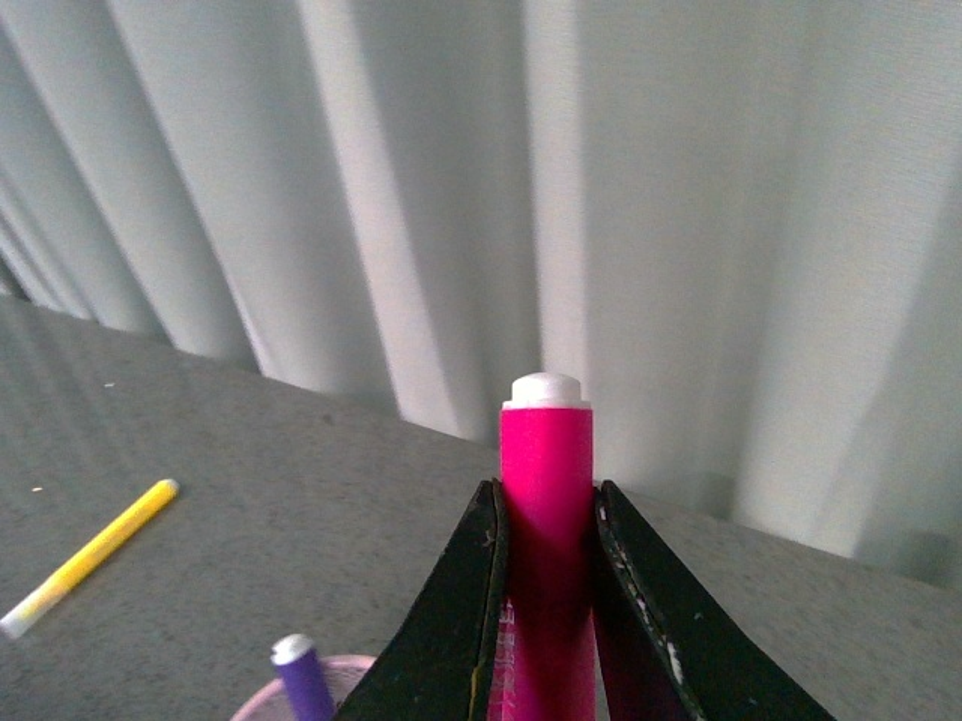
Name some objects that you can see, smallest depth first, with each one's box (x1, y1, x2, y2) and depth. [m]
- purple marker: [272, 634, 335, 721]; 0.224 m
- white curtain: [0, 0, 962, 587]; 0.354 m
- yellow marker: [0, 479, 179, 638]; 0.406 m

